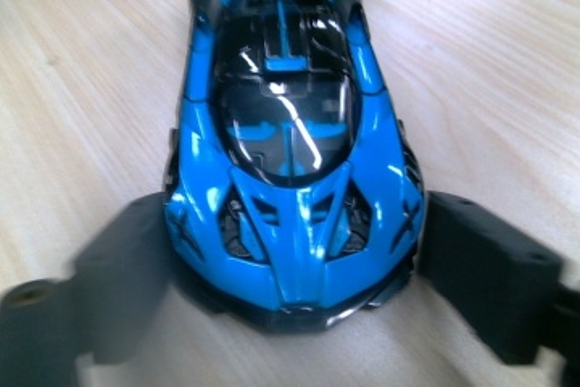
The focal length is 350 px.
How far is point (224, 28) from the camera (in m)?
0.096
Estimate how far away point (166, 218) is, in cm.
8.1
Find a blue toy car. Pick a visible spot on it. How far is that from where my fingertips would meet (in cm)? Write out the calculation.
Where the fingertips would meet: at (292, 220), depth: about 11.2 cm
Blue toy car: at (295, 203), depth: about 7.8 cm
Ahead = object depth - fingertip depth = 7.8 - 11.2 = -3.4 cm
Right of the fingertips: about -0.2 cm
Down from the fingertips: about -0.6 cm
Distance = sqrt(ahead^2 + right^2 + down^2) = sqrt((-3.4)^2 + (-0.2)^2 + (-0.6)^2) = 3.5 cm
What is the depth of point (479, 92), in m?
0.137
